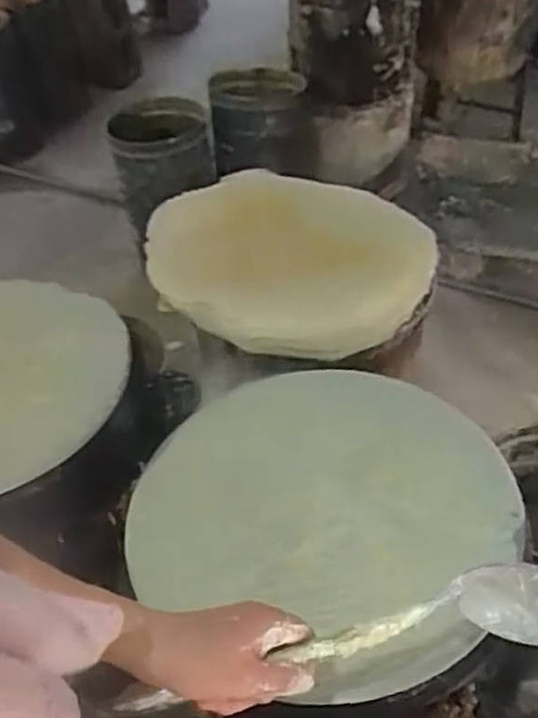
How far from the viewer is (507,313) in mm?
2198

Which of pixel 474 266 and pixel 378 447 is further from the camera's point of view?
pixel 474 266

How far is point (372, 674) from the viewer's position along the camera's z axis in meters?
0.60

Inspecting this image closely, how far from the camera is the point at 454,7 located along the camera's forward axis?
242.2 cm

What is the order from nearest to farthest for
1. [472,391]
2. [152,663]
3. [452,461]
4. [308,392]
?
[152,663], [452,461], [308,392], [472,391]

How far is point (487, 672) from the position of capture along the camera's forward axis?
2.076ft

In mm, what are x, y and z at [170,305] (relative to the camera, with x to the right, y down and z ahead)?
(-134, -68, 1029)

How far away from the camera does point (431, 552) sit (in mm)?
667

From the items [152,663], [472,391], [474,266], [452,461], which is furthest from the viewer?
[474,266]

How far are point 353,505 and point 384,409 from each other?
14.4 cm

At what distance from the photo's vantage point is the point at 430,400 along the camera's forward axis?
2.725ft

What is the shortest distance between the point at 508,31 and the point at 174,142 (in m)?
1.17

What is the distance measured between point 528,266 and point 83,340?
63.81 inches

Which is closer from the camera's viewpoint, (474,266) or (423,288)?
(423,288)

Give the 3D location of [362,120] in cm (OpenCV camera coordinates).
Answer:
(29.2, -71.6, 236.8)

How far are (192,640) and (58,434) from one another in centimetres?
49.2

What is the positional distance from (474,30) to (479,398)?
1.26 meters

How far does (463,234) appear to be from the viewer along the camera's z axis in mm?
2053

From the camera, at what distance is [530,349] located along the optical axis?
2064 mm

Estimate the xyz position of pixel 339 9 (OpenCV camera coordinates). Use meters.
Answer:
(0.193, -0.919, 2.111)

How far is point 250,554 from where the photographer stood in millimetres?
678

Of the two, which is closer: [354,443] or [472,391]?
[354,443]

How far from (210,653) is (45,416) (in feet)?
1.74
